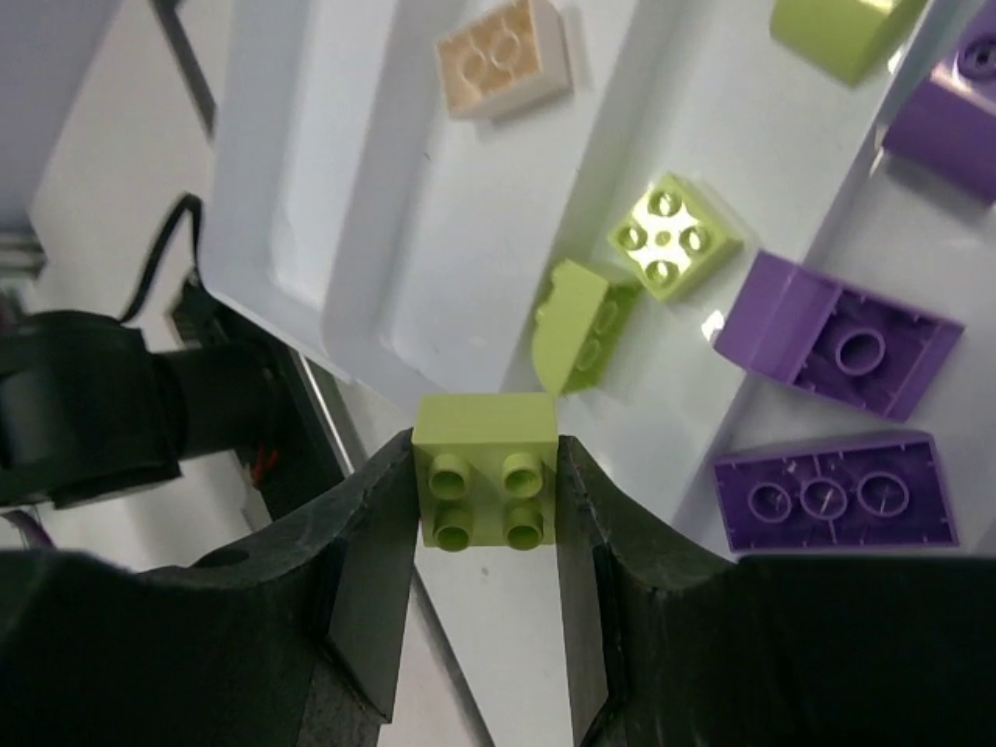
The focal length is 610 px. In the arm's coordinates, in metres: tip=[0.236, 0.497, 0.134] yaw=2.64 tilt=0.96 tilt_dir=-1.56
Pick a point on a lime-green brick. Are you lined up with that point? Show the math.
Lime-green brick: at (486, 447)
Spot straight below the gripper: (487, 446)
Gap right in the image ≈ 0.009 m
Gap up in the image ≈ 0.003 m
Image right, in the arm's axes = (cos(yaw), sin(yaw)) = (cos(2.64), sin(2.64)) = (-0.877, 0.481)
Image up, in the arm's axes = (-sin(yaw), cos(yaw)) = (-0.481, -0.877)
Move = gap right * image right + gap up * image up = 0.009 * (-0.877, 0.481) + 0.003 * (-0.481, -0.877) = (-0.009, 0.002) m
New position = tip + move = (0.236, 0.497) + (-0.009, 0.002) = (0.227, 0.499) m
Length of the move = sqrt((-0.009)^2 + 0.002^2) = 0.009 m
Lined up (within 0.02 m)? 0.009 < 0.02, so yes
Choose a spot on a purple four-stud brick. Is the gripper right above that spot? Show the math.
Purple four-stud brick: at (942, 131)
Spot straight below the gripper: (487, 446)
Gap right in the image ≈ 0.088 m
Gap up in the image ≈ 0.075 m
Image right, in the arm's axes = (cos(yaw), sin(yaw)) = (cos(2.64), sin(2.64)) = (-0.877, 0.481)
Image up, in the arm's axes = (-sin(yaw), cos(yaw)) = (-0.481, -0.877)
Move = gap right * image right + gap up * image up = 0.088 * (-0.877, 0.481) + 0.075 * (-0.481, -0.877) = (-0.113, -0.023) m
New position = tip + move = (0.236, 0.497) + (-0.113, -0.023) = (0.123, 0.474) m
Length of the move = sqrt((-0.113)^2 + (-0.023)^2) = 0.115 m
Lined up (within 0.02 m)? 0.115 >= 0.02, so no
